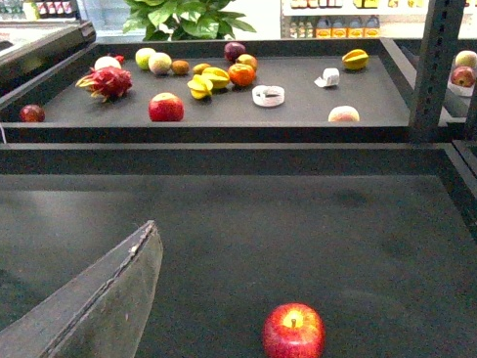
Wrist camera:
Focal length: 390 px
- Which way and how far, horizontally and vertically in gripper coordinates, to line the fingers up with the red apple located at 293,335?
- Move the gripper 0.3in to the right and 14.1in down.
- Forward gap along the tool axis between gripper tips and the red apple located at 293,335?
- Roughly 8.2in ahead of the tips.
